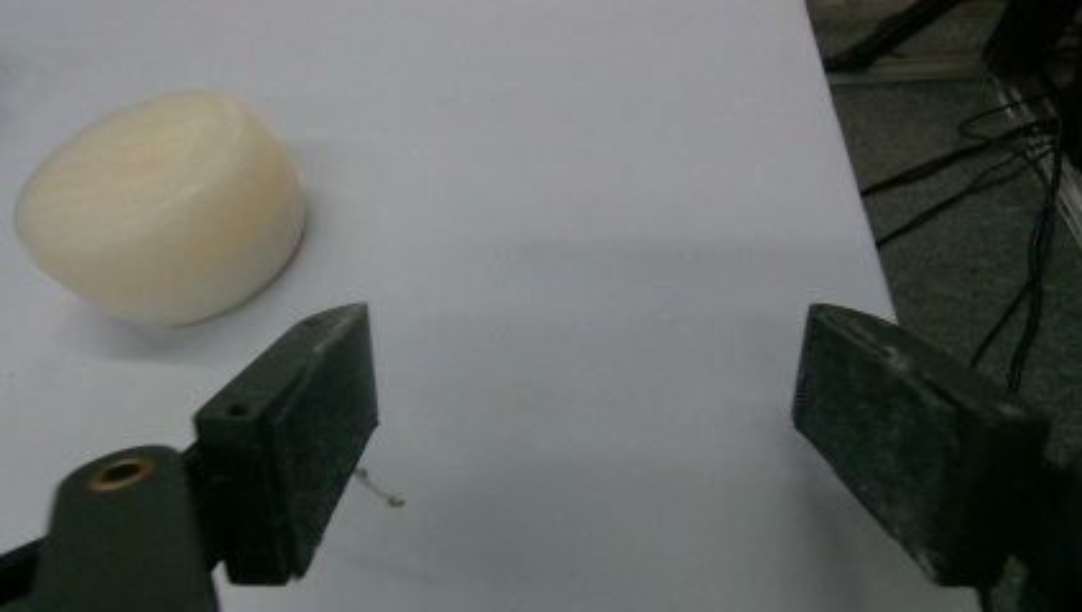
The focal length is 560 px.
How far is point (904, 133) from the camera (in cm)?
106.9
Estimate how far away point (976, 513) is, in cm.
6.4
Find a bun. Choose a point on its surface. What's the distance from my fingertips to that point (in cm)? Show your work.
Where the fingertips would meet: pixel (584, 337), depth ~ 11.2 cm
Bun: pixel (159, 212), depth ~ 13.0 cm
Forward = object depth - fingertip depth = 13.0 - 11.2 = 1.8 cm
Right of the fingertips ~ -9.9 cm
Down from the fingertips ~ -2.8 cm
Straight-line distance = sqrt(forward**2 + right**2 + down**2) = sqrt(1.8**2 + (-9.9)**2 + (-2.8)**2) = 10.4 cm
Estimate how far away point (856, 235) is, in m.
0.139
